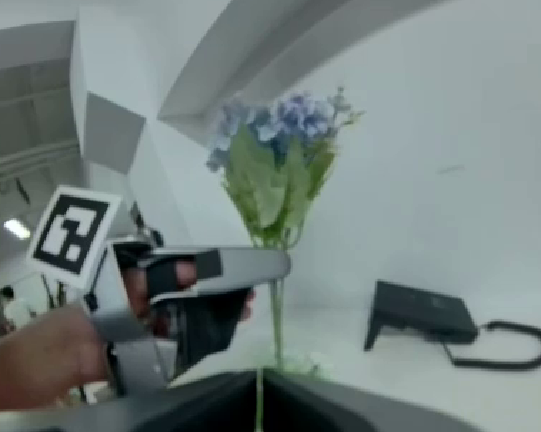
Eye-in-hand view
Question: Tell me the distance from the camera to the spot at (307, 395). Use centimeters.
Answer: About 6.3 cm from the camera.

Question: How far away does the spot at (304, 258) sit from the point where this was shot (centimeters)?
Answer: The depth is 58.2 cm.

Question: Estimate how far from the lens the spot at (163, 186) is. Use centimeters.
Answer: The spot at (163, 186) sits about 61.4 cm away.

